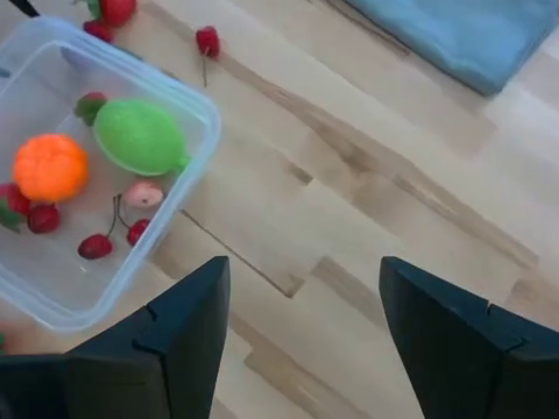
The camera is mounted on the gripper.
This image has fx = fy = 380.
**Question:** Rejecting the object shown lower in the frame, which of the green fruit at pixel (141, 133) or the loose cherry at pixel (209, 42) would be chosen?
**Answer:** The loose cherry

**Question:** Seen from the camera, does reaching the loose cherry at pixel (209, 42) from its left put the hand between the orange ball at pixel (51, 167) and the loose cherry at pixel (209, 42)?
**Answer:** Yes

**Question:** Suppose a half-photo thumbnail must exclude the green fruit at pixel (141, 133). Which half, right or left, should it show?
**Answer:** Right

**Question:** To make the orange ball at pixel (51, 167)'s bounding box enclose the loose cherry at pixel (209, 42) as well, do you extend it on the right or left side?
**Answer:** Right

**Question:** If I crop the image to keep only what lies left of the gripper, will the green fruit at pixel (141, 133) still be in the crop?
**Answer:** Yes

